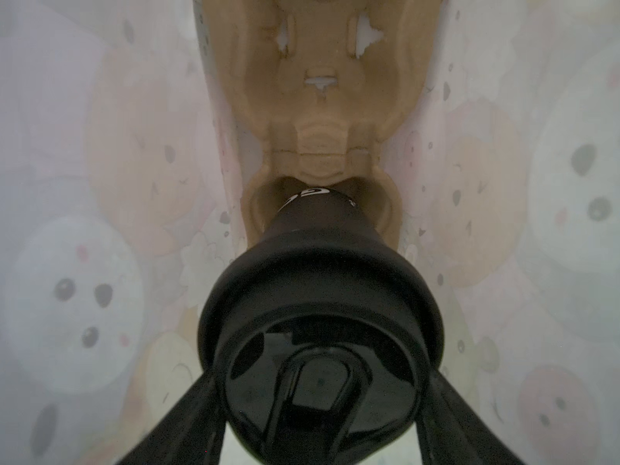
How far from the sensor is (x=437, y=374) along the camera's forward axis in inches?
3.33

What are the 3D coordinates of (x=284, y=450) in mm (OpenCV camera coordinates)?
(-8, 68, 89)

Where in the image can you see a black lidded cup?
[317, 274]

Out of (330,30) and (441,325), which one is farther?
(330,30)

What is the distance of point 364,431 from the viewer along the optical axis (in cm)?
8.9

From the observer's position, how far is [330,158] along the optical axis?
137 mm

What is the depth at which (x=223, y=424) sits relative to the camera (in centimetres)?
9.4

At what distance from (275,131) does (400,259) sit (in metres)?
0.093

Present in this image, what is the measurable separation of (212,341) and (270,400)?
25 mm

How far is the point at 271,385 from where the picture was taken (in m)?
0.078

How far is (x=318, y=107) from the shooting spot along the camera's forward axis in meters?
0.137

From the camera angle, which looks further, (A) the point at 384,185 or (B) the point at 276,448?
(A) the point at 384,185

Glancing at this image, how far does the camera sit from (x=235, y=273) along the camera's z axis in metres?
0.080

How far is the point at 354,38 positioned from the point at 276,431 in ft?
0.572

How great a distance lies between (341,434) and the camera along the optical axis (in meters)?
0.088

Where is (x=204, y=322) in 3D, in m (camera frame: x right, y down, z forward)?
(-0.033, 0.027, 0.085)

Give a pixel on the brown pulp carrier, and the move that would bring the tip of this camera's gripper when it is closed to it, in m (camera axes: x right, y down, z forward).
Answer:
(321, 100), offset (0.003, -0.116, 0.044)

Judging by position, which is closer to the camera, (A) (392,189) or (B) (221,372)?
(B) (221,372)
